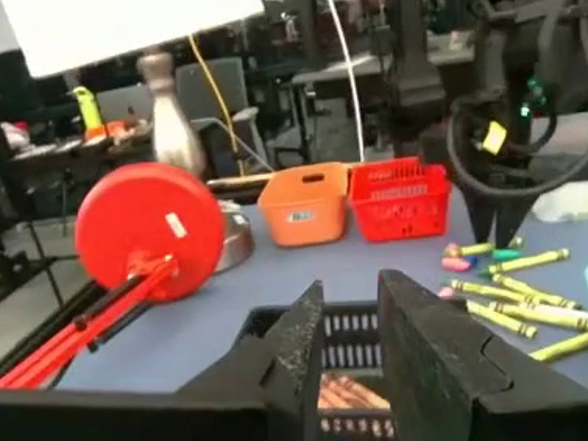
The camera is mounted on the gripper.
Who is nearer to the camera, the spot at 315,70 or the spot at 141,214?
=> the spot at 141,214
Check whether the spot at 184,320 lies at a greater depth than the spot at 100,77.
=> nope
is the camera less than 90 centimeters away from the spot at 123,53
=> yep
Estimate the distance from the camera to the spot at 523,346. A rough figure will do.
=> around 37 centimeters
